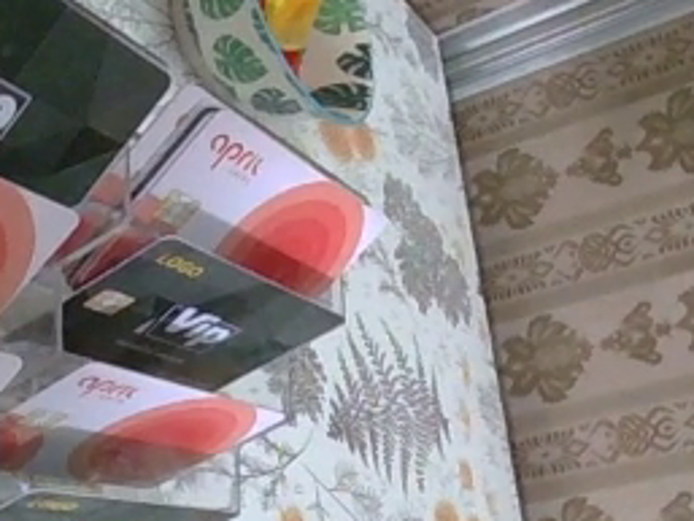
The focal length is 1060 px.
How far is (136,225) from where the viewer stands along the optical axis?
0.776ft

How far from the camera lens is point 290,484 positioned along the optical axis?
449 mm

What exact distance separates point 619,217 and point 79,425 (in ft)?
1.996

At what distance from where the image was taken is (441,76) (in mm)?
832

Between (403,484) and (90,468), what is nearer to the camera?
(90,468)

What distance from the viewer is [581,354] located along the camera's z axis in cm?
78.2

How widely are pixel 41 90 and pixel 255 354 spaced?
0.120 metres

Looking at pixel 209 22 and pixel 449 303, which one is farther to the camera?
pixel 449 303

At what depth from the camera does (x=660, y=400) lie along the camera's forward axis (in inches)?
29.30

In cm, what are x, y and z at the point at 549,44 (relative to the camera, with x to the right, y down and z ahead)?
(15.8, -16.6, 85.0)

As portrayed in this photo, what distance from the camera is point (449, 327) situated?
684 mm

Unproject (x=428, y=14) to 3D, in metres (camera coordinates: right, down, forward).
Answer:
(0.063, -0.188, 0.849)

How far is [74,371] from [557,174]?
64.7 cm

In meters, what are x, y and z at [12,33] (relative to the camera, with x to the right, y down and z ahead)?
(-0.062, -0.041, 0.198)

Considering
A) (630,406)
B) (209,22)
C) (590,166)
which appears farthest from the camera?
(590,166)

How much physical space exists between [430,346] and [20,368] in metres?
0.439

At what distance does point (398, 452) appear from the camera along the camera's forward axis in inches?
22.02

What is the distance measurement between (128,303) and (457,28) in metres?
0.651

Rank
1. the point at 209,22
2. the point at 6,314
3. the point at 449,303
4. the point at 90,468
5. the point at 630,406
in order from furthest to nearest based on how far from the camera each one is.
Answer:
the point at 630,406 → the point at 449,303 → the point at 209,22 → the point at 90,468 → the point at 6,314

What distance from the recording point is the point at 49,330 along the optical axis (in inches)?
9.05

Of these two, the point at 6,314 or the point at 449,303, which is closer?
the point at 6,314

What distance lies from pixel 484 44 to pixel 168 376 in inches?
24.24

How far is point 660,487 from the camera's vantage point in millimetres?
726
